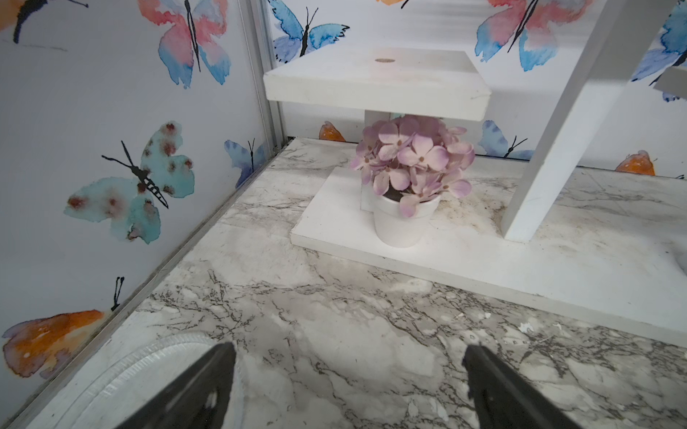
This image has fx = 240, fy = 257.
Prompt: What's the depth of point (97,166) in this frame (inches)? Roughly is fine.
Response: about 10 in

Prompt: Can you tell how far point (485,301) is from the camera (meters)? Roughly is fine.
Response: about 0.22 m

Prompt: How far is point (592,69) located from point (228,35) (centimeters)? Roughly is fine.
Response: about 43 cm

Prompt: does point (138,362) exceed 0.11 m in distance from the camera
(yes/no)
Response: yes

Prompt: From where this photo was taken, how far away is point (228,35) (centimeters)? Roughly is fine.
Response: about 37 cm

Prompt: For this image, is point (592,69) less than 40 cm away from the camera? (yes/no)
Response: yes

